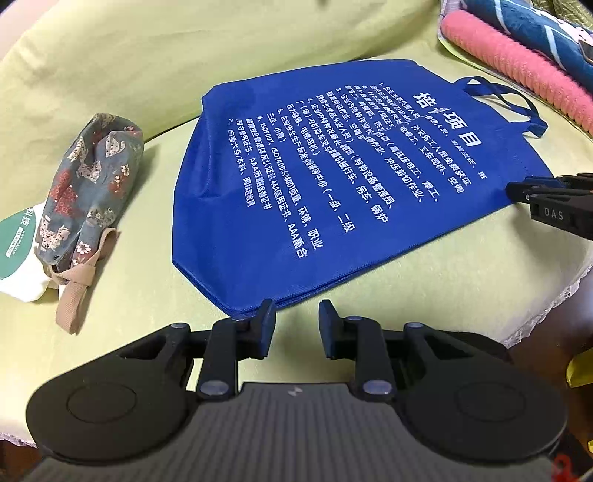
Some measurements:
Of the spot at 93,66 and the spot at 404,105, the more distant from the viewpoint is the spot at 93,66.
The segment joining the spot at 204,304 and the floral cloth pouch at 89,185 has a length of 268 mm.
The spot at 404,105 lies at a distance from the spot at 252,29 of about 324 mm.
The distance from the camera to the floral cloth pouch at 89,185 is 320 mm.
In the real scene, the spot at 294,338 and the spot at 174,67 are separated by 496 mm, point to point.
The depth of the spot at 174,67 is 403 mm.
